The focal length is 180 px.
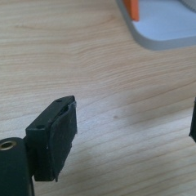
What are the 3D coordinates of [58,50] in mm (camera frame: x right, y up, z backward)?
(-35, 43, -166)

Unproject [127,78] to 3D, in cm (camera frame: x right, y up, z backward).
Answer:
(2.6, 1.7, -14.9)

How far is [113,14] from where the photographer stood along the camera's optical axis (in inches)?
7.52

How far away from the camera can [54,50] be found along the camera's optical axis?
0.166 meters

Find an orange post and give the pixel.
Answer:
(132, 7)

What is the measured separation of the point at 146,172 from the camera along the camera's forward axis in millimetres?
112

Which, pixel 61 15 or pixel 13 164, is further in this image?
pixel 61 15

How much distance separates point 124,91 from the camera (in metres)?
0.143

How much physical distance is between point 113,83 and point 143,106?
0.103 feet

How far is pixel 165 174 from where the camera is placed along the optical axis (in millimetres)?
111

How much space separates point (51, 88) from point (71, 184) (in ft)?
0.239

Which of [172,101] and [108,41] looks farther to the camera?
[108,41]

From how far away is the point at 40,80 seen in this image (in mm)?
150

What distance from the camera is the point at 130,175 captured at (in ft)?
0.367

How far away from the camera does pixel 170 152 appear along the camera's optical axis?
0.386ft

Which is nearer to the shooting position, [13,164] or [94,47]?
[13,164]

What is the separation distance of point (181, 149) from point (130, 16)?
5.04 inches

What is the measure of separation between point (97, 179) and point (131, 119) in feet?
0.154
